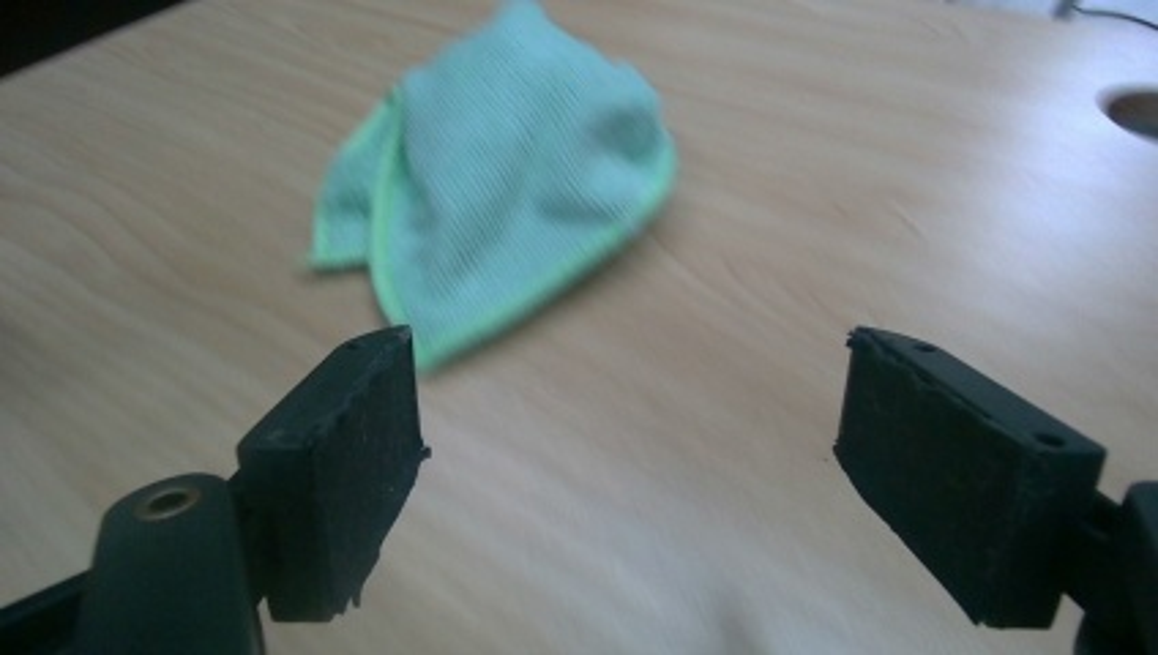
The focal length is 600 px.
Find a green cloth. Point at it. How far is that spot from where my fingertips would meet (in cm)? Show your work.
Where the fingertips would meet: pixel (625, 361), depth ≈ 11.2 cm
Green cloth: pixel (501, 176), depth ≈ 21.0 cm
Forward = object depth - fingertip depth = 21.0 - 11.2 = 9.8 cm
Right of the fingertips ≈ -3.6 cm
Down from the fingertips ≈ -6.0 cm
Total distance = sqrt(forward^2 + right^2 + down^2) = sqrt(9.8^2 + (-3.6)^2 + (-6.0)^2) = 12.0 cm
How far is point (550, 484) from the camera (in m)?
0.17
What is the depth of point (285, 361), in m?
0.20
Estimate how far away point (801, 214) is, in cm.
23.3
